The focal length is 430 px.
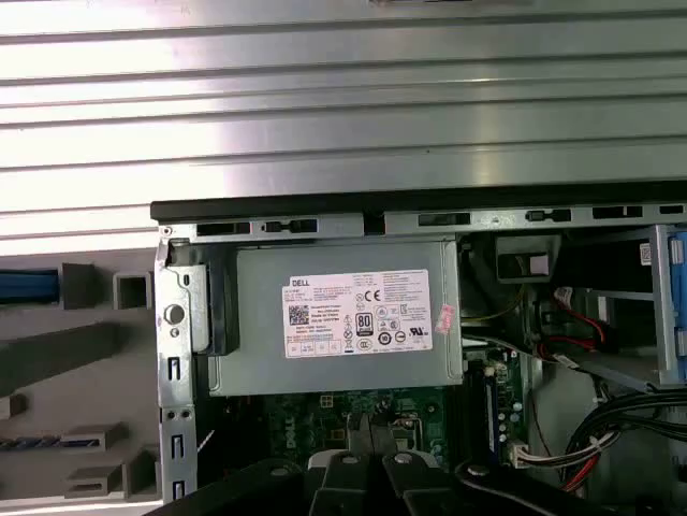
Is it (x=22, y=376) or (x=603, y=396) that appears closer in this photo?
(x=22, y=376)

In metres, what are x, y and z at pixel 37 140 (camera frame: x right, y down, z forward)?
(-0.277, -0.110, 0.379)

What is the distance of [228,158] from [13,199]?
19.6 cm

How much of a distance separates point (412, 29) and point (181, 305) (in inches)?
12.97

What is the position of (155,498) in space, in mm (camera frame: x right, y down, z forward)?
(-152, 189, 338)

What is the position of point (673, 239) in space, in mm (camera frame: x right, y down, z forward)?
(175, -13, 223)

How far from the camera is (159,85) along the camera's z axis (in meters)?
0.382

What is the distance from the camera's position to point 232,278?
0.715 feet

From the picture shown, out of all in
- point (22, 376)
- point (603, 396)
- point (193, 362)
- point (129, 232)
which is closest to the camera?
point (193, 362)

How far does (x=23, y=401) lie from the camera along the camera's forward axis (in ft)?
1.192

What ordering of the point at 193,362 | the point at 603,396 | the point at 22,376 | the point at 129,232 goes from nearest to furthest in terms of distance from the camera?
1. the point at 193,362
2. the point at 22,376
3. the point at 603,396
4. the point at 129,232

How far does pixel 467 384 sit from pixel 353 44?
1.043ft

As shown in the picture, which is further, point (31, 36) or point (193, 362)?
point (31, 36)

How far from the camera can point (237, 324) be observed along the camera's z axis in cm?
21.9

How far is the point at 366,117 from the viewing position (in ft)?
1.265

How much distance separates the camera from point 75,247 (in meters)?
0.377

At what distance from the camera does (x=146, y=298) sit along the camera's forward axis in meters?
0.332

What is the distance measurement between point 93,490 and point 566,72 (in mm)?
549

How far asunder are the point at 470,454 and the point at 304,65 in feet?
1.215

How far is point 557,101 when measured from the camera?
1.277ft

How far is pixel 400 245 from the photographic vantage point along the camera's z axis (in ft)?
0.731

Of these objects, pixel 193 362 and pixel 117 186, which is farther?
pixel 117 186

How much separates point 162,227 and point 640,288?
10.45 inches
